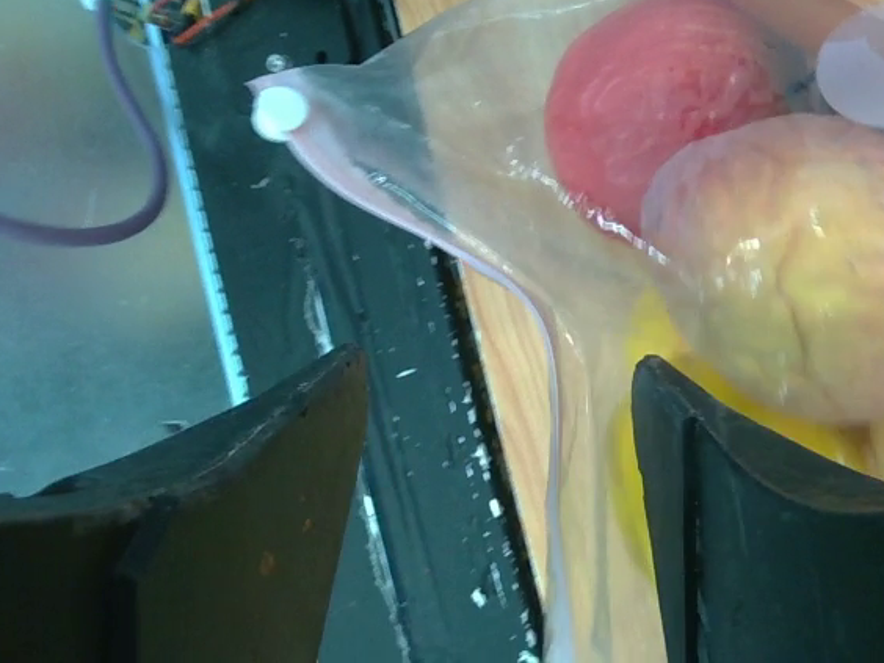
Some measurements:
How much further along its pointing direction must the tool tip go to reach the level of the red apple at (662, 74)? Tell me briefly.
Approximately 61 mm.

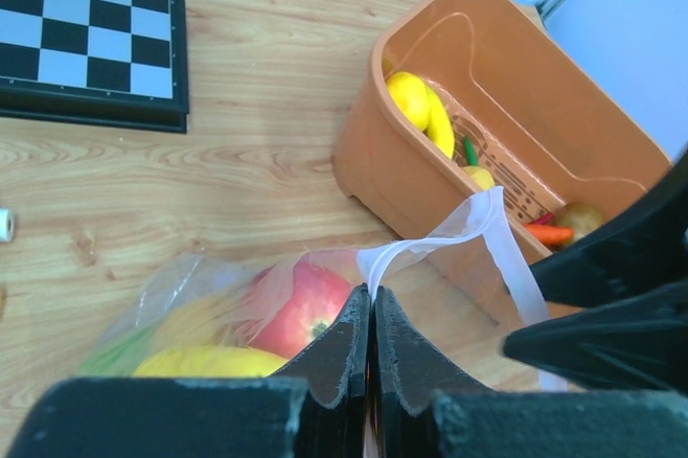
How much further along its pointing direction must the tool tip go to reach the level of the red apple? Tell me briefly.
Approximately 46 mm.

